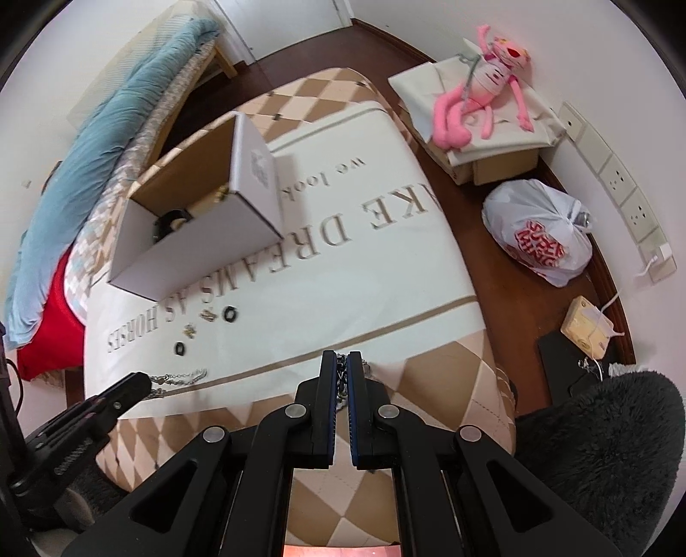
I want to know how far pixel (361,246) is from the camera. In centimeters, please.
Approx. 19.6cm.

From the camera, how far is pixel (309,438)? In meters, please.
Approx. 0.071m.

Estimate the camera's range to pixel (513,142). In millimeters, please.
Approx. 439mm.

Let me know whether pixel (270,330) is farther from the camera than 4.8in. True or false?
True.

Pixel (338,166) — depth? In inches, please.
Approx. 9.0in.

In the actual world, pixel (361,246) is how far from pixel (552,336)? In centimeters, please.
Approx. 56.9cm.

